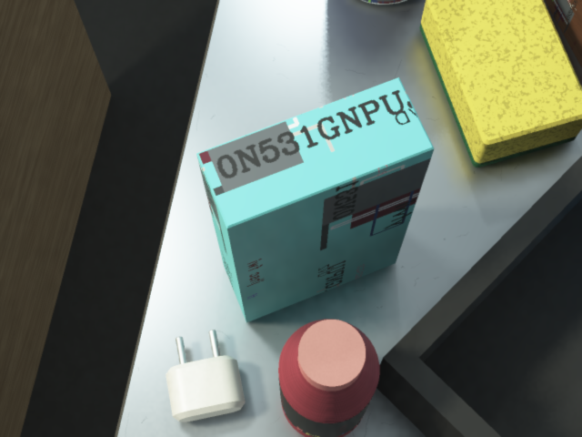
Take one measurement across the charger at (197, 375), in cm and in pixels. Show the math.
Actual size ~ 3.9 cm
Opposite edges: (167, 382), (238, 368)
Apparent size = sqrt((238 - 167)**2 + (382 - 368)**2) = 72 px
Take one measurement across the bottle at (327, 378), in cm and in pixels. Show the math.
Actual size ~ 4.7 cm
Opposite edges: (279, 378), (378, 378)
Apparent size = 378 - 279 = 99 px
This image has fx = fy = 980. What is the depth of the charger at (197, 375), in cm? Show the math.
Distance = focal length * actual size / apparent size = 980 * 3.9 / 72 = 53.1 cm
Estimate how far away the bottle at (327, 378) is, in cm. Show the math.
Distance = focal length * actual size / apparent size = 980 * 4.7 / 99 = 46.5 cm
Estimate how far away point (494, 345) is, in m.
0.56
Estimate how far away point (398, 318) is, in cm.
56.7
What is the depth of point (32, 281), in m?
1.32
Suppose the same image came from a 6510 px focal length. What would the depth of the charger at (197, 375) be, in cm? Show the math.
Distance = focal length * actual size / apparent size = 6510 * 3.9 / 72 = 352.6 cm
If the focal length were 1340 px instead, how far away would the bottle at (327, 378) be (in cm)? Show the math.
Distance = focal length * actual size / apparent size = 1340 * 4.7 / 99 = 63.6 cm
